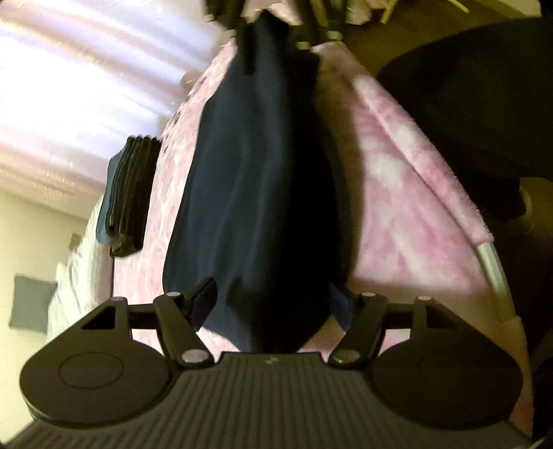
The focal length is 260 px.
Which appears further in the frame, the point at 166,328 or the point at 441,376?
the point at 166,328

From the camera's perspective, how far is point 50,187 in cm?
138.0

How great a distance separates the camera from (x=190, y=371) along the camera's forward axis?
5.6cm

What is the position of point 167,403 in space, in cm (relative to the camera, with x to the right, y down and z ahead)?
(-2.2, 3.9, 4.3)

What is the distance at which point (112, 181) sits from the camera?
636mm

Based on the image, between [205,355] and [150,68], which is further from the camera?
[150,68]

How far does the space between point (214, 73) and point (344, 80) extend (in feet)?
1.426

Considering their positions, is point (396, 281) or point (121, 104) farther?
point (121, 104)

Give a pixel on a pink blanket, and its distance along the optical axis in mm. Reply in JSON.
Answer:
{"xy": [408, 207], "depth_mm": 150}

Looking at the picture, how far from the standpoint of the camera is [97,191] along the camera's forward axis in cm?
154.0

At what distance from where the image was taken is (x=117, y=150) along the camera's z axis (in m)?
1.337

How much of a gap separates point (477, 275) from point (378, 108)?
15.0 cm

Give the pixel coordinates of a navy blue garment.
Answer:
[262, 193]

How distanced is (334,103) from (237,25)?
120 millimetres

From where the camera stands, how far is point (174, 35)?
35.58 inches

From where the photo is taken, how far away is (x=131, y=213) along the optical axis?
0.627m

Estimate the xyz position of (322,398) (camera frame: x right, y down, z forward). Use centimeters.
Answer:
(1.2, 3.8, 4.7)

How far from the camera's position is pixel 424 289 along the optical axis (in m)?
0.128

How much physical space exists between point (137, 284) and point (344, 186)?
0.572 m
